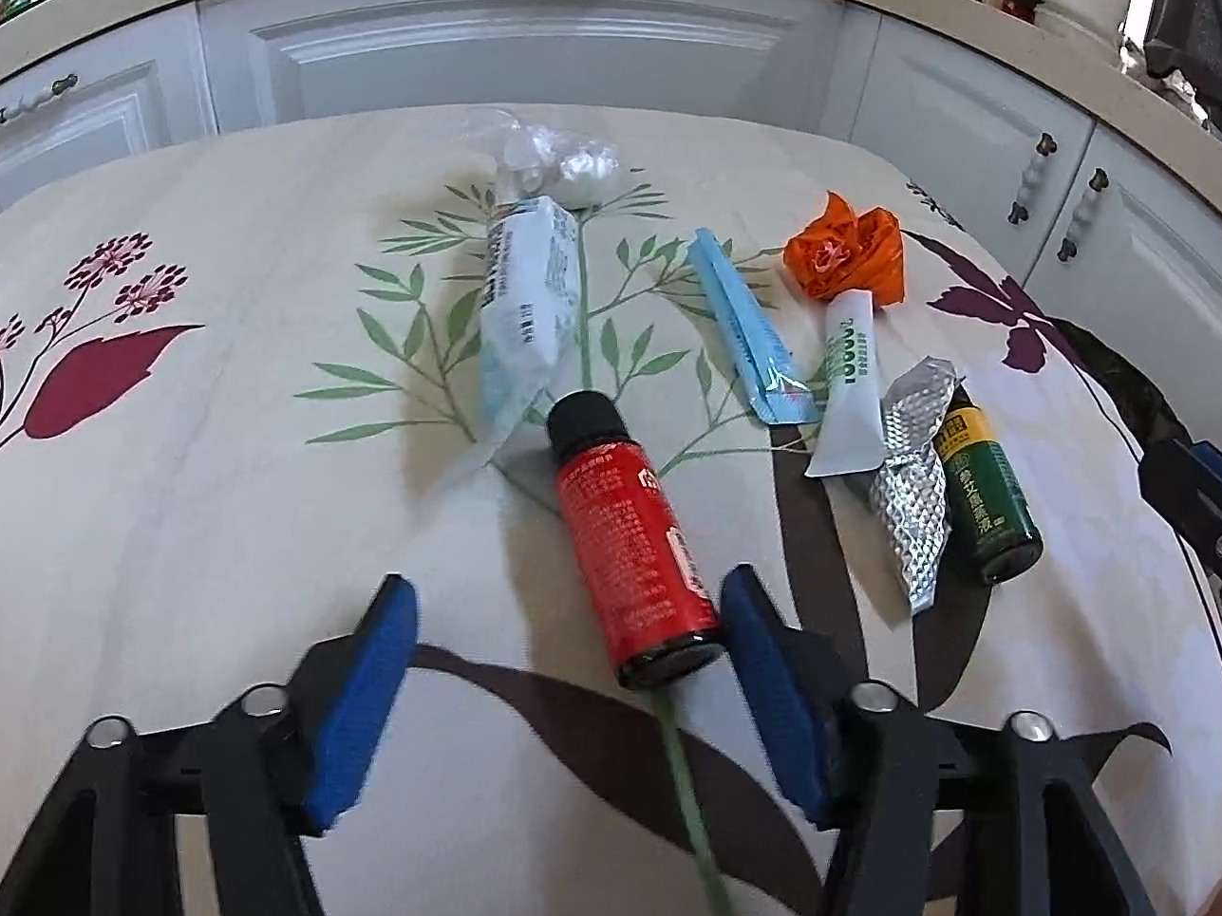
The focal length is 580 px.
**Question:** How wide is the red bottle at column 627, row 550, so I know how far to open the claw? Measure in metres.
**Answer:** It's about 0.023 metres across.

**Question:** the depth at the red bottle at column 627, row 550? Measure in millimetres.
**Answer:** Estimated at 115 millimetres.

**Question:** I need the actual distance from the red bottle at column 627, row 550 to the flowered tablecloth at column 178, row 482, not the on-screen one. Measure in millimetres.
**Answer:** That's roughly 127 millimetres.

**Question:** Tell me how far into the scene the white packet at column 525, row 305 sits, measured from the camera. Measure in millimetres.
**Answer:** It's 149 millimetres away.

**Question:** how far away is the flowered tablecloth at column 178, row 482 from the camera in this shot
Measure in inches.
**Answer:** 5.5 inches, roughly.

